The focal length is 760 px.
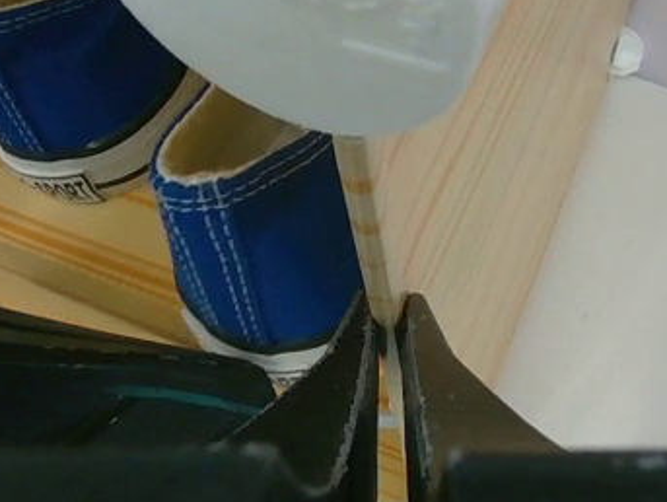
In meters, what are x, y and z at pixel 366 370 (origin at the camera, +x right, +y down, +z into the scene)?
(0.005, 0.017, 0.108)

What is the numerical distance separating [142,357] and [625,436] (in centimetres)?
25.9

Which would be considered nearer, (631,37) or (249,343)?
(249,343)

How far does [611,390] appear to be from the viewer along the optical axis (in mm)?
360

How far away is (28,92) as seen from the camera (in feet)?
0.710

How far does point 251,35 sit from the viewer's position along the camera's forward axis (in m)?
0.085

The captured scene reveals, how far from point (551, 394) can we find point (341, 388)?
11.30 inches

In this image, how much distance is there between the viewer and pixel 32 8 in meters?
0.201

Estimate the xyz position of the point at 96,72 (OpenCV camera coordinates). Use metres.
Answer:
(-0.067, -0.051, 0.221)

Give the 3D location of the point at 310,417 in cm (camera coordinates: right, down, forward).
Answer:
(-0.3, 1.9, 9.1)

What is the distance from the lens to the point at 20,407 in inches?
6.14

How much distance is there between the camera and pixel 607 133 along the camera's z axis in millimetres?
439

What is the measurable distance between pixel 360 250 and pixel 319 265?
0.051 meters

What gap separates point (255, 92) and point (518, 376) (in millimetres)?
306

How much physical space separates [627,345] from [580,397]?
3.8 cm

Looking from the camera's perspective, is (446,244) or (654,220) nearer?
(446,244)

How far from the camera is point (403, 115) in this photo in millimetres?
85

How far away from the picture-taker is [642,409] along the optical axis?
13.91 inches

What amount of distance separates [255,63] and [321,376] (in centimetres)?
4.3

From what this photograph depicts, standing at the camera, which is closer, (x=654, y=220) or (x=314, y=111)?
(x=314, y=111)

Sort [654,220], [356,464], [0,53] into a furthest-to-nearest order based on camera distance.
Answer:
[654,220] > [0,53] > [356,464]

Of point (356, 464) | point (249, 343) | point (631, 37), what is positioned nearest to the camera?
point (356, 464)

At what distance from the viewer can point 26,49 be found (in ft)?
0.680
